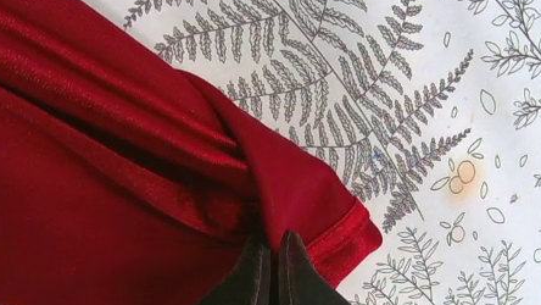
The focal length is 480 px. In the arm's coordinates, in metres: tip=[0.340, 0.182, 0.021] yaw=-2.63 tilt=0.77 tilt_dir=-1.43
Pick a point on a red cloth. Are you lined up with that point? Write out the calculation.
Red cloth: pixel (78, 183)
Where the gripper would land if it went straight down: (266, 235)
Error right in the picture ≈ -0.055 m
Error up in the picture ≈ 0.022 m
Picture right, in the arm's axes = (cos(yaw), sin(yaw)) = (cos(-2.63), sin(-2.63)) = (-0.872, -0.490)
Picture up, in the arm's axes = (-sin(yaw), cos(yaw)) = (0.490, -0.872)
Move = error right × picture right + error up × picture up = -0.055 × (-0.872, -0.490) + 0.022 × (0.490, -0.872) = (0.059, 0.008) m
Target = tip + move = (0.340, 0.182) + (0.059, 0.008) = (0.399, 0.190) m
Distance to move = √(0.059² + 0.008²) = 0.060 m
Lined up (within 0.02 m)? 0.060 ≥ 0.02, so no
